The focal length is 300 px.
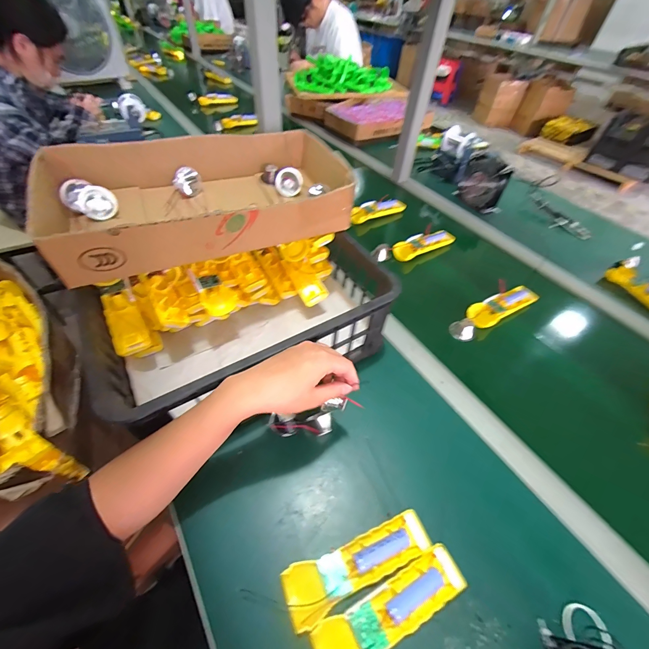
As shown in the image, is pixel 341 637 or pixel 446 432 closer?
pixel 341 637

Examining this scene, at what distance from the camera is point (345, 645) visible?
0.285 m

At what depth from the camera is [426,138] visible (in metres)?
1.115

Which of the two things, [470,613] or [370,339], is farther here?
[370,339]

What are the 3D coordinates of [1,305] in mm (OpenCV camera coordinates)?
(-628, -36, 593)

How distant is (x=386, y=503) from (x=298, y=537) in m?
0.115

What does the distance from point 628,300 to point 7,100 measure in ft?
5.442

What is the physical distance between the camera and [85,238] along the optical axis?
13.46 inches

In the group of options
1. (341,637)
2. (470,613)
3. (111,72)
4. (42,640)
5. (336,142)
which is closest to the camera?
(42,640)

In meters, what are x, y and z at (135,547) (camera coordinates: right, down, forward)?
(-0.407, 0.481, 0.659)

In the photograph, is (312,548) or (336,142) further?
(336,142)

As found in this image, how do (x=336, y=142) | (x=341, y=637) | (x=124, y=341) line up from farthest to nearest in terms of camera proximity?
(x=336, y=142) → (x=124, y=341) → (x=341, y=637)

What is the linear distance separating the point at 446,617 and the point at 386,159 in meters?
1.196

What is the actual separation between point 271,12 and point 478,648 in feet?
2.990

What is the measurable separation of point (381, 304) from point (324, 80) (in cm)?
126.6

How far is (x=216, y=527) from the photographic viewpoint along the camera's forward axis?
35.7cm

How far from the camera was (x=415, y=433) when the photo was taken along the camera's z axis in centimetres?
44.6

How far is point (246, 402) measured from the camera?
293mm

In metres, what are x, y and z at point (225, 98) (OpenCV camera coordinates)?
(-0.432, -0.980, 1.324)

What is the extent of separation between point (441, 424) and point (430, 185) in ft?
2.641

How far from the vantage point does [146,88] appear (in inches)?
52.64

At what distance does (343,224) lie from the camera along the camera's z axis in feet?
1.673

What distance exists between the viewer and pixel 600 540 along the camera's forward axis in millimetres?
373
